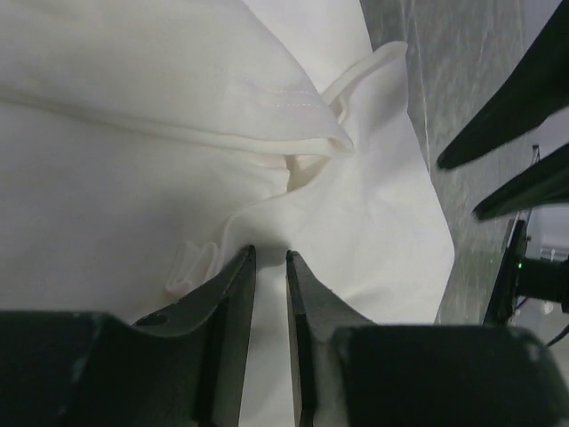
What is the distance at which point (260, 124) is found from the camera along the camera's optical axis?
14.3 cm

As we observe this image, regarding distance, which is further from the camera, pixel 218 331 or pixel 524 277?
pixel 524 277

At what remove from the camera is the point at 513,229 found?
0.577m

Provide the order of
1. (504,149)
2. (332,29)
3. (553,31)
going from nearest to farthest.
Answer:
(553,31) → (332,29) → (504,149)

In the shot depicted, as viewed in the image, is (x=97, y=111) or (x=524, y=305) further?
(x=524, y=305)

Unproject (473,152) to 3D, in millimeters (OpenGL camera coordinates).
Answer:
(89, 30, -161)

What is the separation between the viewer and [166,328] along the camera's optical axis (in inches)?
2.61

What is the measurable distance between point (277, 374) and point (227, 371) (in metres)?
0.086

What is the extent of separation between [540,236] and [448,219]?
0.608 metres

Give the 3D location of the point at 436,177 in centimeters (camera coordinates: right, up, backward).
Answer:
(13.5, 3.4, -30.6)

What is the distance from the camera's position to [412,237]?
0.247 metres

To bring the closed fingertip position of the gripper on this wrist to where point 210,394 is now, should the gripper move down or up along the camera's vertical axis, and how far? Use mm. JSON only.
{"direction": "down", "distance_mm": 20}

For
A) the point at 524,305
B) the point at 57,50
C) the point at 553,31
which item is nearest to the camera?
the point at 57,50

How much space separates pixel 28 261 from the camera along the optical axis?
96 millimetres

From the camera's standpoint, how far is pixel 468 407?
0.095 feet

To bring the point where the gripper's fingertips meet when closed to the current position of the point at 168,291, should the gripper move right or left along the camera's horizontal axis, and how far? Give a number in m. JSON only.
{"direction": "left", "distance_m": 0.036}

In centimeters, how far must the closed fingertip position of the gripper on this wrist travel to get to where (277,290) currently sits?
2.2

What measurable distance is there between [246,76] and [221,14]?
0.077 ft

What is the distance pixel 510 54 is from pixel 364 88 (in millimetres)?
419

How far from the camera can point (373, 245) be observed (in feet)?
0.702

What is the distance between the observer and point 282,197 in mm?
153

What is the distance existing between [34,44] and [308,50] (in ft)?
0.374

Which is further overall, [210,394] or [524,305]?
[524,305]

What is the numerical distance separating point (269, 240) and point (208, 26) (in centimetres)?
8.7

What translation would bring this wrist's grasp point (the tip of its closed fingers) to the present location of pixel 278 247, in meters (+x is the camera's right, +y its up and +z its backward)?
(0.004, 0.003, -0.009)

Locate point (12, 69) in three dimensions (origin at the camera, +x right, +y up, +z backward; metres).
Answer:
(-0.069, 0.037, -0.088)

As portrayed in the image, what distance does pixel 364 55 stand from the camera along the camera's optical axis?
0.630 feet
